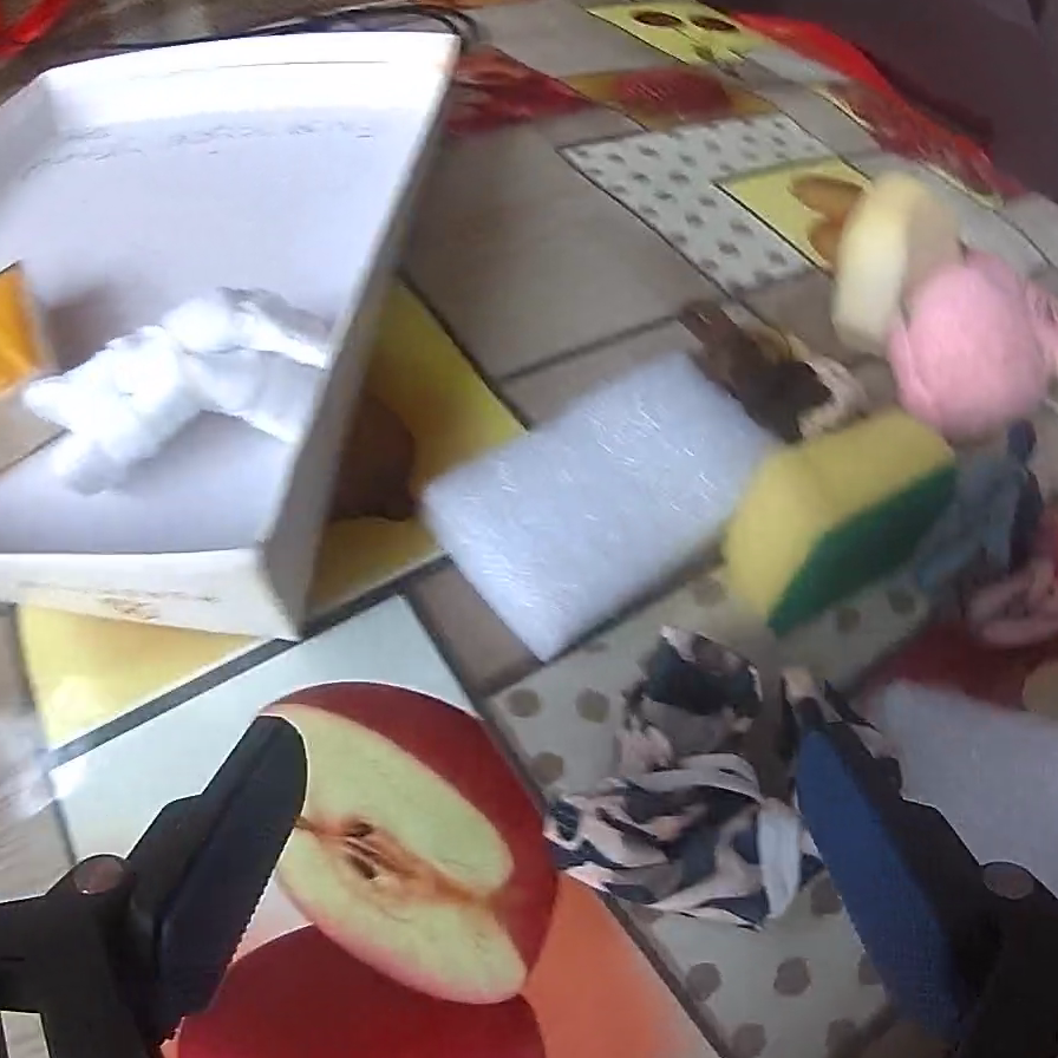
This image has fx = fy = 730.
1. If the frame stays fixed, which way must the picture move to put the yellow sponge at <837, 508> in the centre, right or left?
Left.
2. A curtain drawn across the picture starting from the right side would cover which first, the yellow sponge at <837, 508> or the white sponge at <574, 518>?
The yellow sponge.
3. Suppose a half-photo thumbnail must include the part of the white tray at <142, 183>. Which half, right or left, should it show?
Left.
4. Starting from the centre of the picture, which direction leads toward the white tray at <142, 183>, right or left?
Left.
